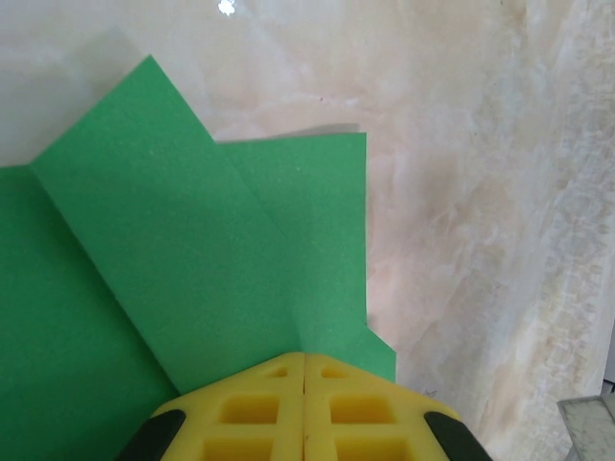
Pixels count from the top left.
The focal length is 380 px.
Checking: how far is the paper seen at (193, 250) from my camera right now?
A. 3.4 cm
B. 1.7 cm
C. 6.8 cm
C.
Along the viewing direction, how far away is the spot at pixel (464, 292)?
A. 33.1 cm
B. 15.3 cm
B.
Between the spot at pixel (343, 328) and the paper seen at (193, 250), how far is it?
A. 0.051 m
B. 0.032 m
A.
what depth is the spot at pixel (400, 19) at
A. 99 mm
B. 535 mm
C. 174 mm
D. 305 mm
A.
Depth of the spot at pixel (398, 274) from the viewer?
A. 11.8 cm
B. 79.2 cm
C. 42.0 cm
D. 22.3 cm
A.
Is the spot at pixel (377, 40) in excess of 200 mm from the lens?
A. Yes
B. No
B.
